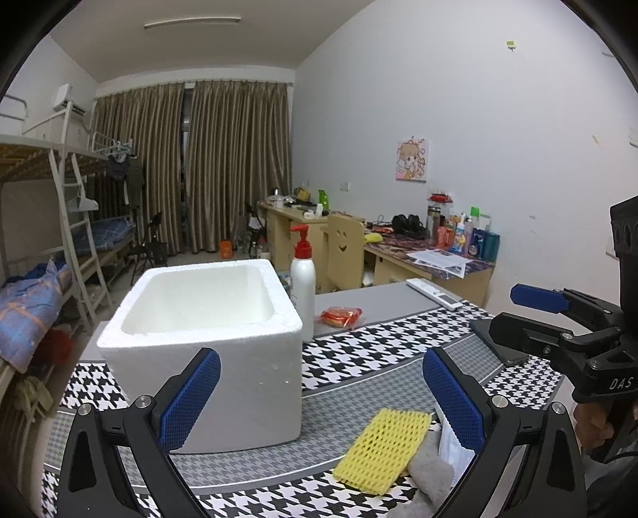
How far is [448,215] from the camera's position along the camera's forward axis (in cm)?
126.3

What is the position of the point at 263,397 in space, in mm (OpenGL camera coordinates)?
(-50, -104, -191)

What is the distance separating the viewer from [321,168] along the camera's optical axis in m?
2.726

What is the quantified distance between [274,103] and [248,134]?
0.699m

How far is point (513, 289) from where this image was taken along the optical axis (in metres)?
0.173

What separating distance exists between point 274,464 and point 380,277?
100.0 cm

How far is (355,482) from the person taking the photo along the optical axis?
171 mm

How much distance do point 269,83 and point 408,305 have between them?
408.0 centimetres

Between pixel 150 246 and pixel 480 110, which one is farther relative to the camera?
pixel 150 246

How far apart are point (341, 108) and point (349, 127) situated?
1.065ft

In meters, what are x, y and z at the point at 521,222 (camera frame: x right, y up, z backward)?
(0.983, 0.271, -0.889)

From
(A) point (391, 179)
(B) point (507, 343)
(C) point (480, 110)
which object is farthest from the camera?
(A) point (391, 179)

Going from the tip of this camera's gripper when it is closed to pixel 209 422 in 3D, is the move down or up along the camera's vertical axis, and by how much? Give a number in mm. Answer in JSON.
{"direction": "down", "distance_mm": 100}

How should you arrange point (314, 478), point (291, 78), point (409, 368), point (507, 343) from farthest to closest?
point (291, 78) → point (409, 368) → point (314, 478) → point (507, 343)

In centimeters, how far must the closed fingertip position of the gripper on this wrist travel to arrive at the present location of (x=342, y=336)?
32.7

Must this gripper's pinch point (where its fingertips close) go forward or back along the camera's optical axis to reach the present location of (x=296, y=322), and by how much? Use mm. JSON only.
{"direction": "forward", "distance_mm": 57}

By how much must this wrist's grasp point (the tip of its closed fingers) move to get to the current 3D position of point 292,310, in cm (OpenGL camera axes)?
(-2.4, 0.7, -7.5)

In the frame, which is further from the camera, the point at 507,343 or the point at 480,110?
the point at 480,110

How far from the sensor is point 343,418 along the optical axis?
0.273 metres

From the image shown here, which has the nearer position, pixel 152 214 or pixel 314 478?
pixel 314 478

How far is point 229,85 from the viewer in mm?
2694

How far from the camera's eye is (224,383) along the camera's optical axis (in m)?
0.172

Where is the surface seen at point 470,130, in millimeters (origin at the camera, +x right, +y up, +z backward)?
(846, 831, -1016)

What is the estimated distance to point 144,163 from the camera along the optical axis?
2584 millimetres

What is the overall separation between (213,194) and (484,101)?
3474 mm

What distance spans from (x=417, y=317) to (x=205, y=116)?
383.7cm

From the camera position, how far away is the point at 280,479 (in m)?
0.187
